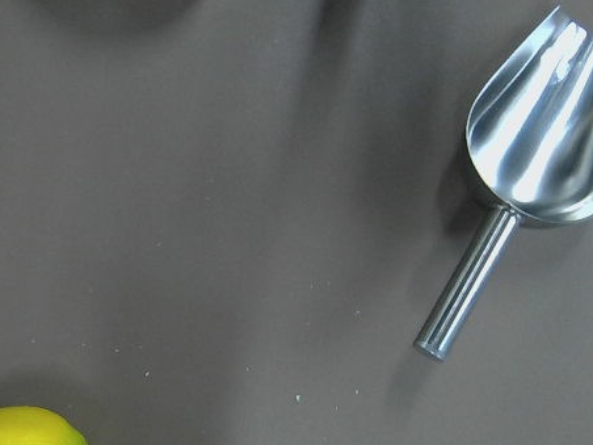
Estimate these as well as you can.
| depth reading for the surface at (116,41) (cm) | 41 |
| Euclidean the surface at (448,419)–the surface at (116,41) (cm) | 33 |
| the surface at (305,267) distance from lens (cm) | 39 |
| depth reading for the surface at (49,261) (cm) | 38 |
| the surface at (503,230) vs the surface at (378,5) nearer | surface at (503,230) |
